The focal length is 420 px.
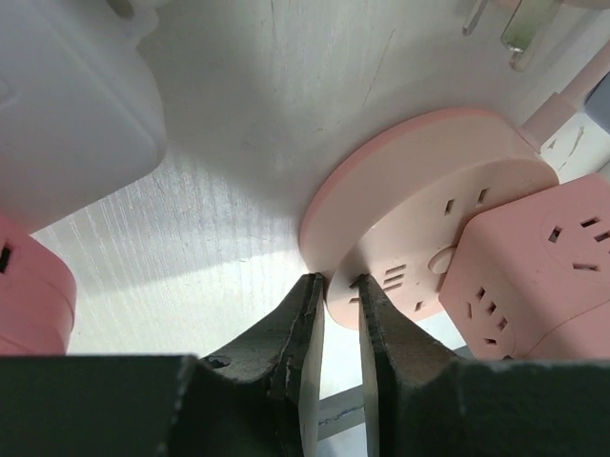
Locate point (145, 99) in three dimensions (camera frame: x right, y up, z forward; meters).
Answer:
(-0.028, 0.023, 0.076)

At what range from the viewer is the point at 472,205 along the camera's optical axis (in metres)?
0.129

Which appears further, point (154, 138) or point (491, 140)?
point (491, 140)

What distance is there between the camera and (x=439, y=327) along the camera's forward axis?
11.43 inches

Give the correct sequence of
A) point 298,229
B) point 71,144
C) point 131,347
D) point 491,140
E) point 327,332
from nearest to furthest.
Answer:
point 71,144 → point 491,140 → point 298,229 → point 131,347 → point 327,332

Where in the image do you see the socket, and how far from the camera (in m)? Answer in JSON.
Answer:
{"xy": [413, 181], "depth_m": 0.118}

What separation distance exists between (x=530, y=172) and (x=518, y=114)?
0.036m

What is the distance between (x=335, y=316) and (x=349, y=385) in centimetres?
18.7

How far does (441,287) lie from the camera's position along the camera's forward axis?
0.165 metres

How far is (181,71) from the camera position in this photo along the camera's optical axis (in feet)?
0.328

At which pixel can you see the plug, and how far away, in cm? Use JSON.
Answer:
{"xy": [584, 267], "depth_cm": 11.6}

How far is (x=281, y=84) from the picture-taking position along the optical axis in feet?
0.363

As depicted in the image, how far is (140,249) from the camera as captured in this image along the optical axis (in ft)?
0.453

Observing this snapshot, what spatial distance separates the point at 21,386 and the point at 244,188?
0.103m

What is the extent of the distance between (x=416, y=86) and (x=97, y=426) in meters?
0.121

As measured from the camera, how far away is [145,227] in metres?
0.131

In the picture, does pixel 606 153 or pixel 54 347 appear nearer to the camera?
pixel 54 347

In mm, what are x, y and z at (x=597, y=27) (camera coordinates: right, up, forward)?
(98, 68, 130)

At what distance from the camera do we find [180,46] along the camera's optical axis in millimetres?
96
